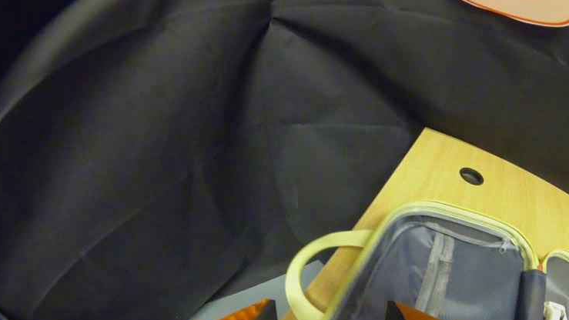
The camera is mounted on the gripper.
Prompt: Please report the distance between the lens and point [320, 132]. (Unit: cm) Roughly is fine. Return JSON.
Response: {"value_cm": 66}

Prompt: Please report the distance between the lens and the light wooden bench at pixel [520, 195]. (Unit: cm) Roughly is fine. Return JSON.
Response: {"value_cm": 34}

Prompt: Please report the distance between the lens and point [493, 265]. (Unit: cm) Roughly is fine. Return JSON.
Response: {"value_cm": 22}

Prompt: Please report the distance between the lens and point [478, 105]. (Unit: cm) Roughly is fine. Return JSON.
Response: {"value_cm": 41}

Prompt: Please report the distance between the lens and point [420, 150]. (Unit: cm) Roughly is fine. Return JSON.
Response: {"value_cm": 49}

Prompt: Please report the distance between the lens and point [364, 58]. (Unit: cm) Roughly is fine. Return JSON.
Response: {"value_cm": 52}

